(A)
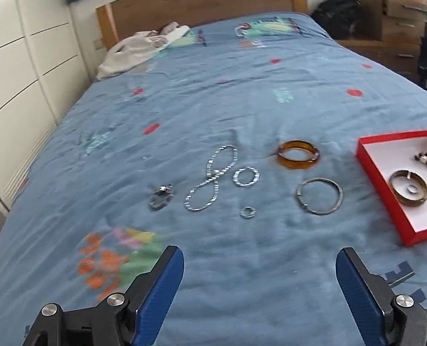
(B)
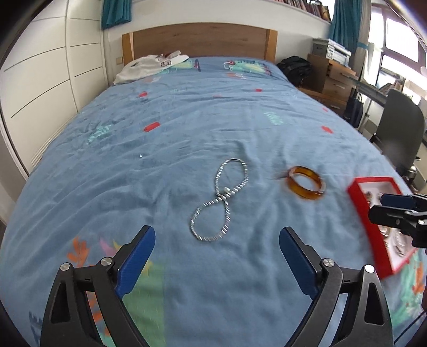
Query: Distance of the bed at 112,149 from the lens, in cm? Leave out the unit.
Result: 31.7
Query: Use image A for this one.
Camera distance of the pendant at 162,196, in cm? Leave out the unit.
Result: 42.5
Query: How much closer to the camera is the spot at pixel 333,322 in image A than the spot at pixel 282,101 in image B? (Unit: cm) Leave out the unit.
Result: 37.7
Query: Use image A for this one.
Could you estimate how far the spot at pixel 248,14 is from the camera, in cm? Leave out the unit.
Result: 154.3
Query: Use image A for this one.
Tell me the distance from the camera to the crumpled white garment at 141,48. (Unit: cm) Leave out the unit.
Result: 132.5
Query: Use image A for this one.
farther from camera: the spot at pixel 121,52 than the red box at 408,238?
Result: Yes
